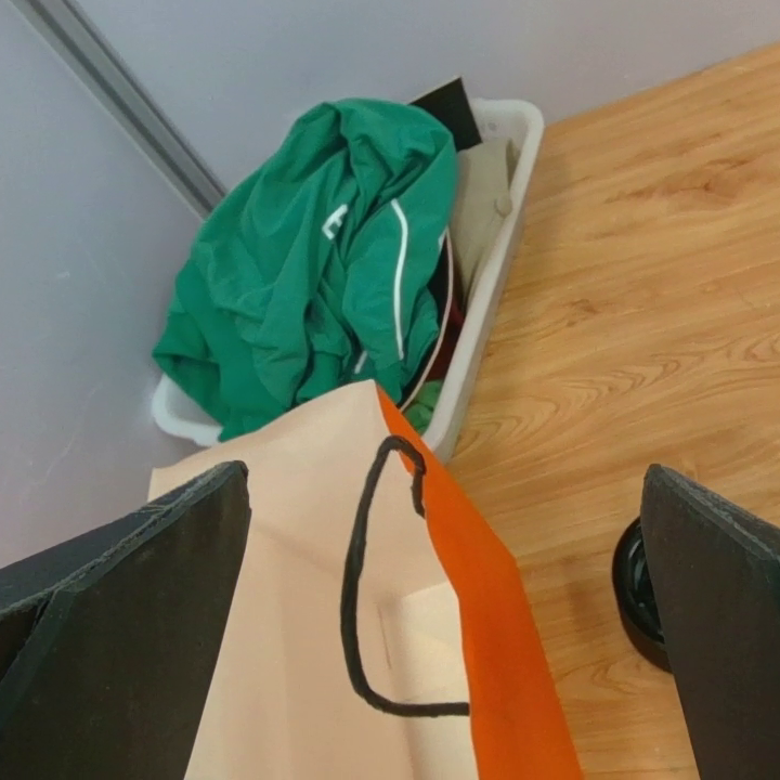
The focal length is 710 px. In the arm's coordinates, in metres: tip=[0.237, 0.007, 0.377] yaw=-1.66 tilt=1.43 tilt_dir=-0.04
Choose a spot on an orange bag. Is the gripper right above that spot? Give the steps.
Orange bag: pixel (444, 648)
Going straight down, the gripper lands at: (636, 712)
Gap right in the image ≈ -0.129 m
Gap up in the image ≈ 0.047 m
Image right, in the arm's axes = (cos(yaw), sin(yaw)) = (cos(-1.66), sin(-1.66)) = (-0.089, -0.996)
Image up, in the arm's axes = (-sin(yaw), cos(yaw)) = (0.996, -0.089)
Move = gap right * image right + gap up * image up = -0.129 * (-0.089, -0.996) + 0.047 * (0.996, -0.089) = (0.058, 0.124) m
Target = tip + move = (0.237, 0.007) + (0.058, 0.124) = (0.295, 0.131) m
Length of the move = sqrt(0.058^2 + 0.124^2) = 0.137 m
Lined up (within 0.02 m)? 0.137 >= 0.02, so no
